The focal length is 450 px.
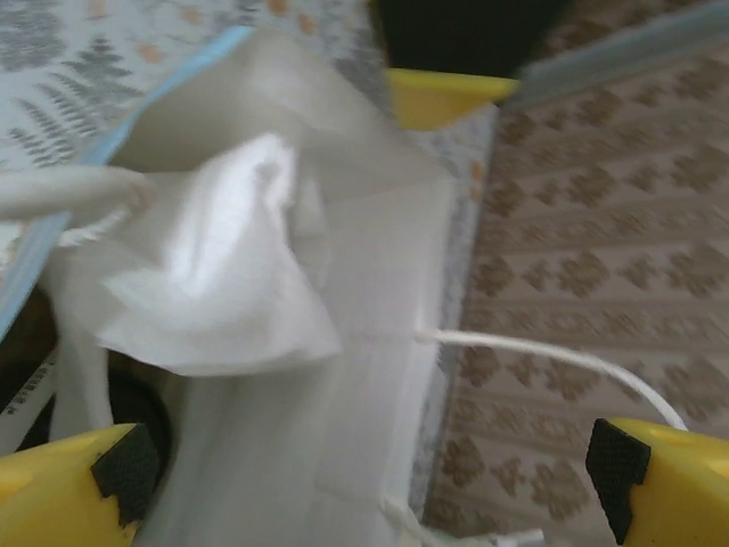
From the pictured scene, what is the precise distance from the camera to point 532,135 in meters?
0.773

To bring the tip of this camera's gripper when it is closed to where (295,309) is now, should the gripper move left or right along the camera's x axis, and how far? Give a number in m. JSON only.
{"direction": "left", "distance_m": 0.029}

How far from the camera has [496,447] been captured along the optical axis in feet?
1.995

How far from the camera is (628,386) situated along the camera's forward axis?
1.742 ft

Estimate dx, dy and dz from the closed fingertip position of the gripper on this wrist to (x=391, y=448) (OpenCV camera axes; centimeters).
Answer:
(0.8, 3.6, 8.9)

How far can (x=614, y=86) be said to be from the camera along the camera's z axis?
2.295 ft

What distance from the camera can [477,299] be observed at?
28.34 inches

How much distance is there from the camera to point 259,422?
24.3 centimetres

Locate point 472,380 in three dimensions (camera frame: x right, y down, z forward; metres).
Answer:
(0.157, 0.161, 0.671)

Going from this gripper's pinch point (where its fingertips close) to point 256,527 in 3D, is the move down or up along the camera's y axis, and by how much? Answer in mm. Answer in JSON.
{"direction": "down", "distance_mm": 89}

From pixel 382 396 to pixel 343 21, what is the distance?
1.598 ft

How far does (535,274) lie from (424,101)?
594 millimetres

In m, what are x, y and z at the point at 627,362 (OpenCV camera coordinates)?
(0.318, 0.110, 0.541)

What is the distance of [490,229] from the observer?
0.755 meters

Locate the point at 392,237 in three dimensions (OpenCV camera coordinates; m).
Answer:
(0.012, -0.017, 0.210)

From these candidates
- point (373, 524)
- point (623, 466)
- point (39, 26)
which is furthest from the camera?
point (39, 26)

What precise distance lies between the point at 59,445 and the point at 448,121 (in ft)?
0.422

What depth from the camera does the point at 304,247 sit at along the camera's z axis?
0.240 metres

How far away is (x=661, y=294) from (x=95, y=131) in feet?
2.040

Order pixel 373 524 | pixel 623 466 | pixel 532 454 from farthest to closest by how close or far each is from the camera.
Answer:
1. pixel 532 454
2. pixel 373 524
3. pixel 623 466

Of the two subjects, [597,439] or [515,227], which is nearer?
[597,439]

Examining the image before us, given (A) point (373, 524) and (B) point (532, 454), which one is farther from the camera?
(B) point (532, 454)

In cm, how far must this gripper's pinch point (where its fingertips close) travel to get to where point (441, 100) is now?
9.2

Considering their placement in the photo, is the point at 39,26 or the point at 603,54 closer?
the point at 39,26

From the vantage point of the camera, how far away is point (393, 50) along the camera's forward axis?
111 mm

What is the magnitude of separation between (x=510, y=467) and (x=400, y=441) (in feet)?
1.577
